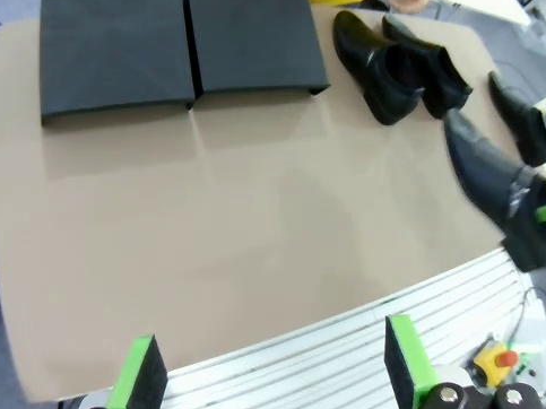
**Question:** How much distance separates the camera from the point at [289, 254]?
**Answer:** 58.7 cm

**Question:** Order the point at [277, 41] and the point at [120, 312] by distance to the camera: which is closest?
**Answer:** the point at [120, 312]

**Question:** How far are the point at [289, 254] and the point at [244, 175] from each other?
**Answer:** 13.4 cm

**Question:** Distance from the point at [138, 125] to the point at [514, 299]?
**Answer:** 94.9 cm

